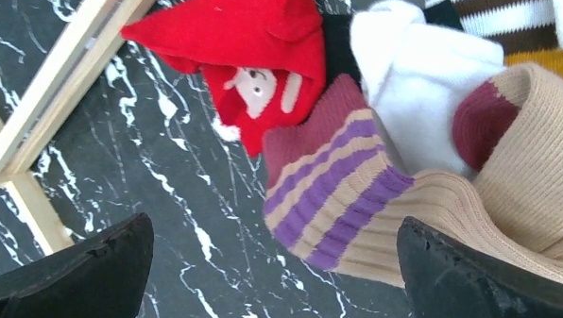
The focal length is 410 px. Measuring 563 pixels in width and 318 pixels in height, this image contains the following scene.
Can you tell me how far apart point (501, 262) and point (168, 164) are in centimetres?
27.3

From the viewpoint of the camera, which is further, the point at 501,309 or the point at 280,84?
the point at 280,84

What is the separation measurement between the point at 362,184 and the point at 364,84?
5.5cm

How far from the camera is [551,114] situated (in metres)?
0.130

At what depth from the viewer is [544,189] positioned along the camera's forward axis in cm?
14.6

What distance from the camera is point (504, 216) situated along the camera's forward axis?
16.5 centimetres

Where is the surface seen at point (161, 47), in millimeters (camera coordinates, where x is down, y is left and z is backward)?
(-71, 77, -263)

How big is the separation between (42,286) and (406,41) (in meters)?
0.151

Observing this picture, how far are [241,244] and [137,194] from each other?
0.351 feet

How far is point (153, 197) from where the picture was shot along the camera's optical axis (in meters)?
0.341

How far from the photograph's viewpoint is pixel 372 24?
17.1 cm

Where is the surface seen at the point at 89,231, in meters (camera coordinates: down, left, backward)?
(0.070, 0.185, -0.389)

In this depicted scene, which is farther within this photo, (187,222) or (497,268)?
(187,222)

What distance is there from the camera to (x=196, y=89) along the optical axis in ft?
0.980

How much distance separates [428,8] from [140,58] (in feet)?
0.710

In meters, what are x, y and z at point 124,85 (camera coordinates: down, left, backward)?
(-0.059, 0.127, -0.330)

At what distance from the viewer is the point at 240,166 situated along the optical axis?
295 mm

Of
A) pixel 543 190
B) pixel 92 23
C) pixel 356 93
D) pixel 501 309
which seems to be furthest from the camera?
pixel 92 23

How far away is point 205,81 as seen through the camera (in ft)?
0.907

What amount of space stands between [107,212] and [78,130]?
0.078m

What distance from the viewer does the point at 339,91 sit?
22.6 cm

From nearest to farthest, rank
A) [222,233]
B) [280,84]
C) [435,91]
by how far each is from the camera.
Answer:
[435,91] < [280,84] < [222,233]

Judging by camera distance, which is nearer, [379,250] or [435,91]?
[435,91]
